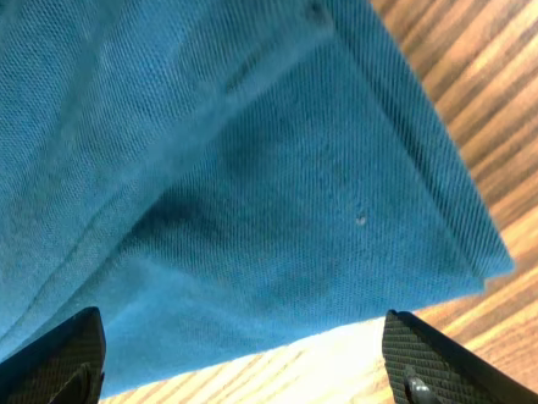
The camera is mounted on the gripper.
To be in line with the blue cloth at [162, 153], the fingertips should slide 28 millimetres to the left.
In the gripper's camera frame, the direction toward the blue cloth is up.
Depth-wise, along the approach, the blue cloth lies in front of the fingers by 44 millimetres.
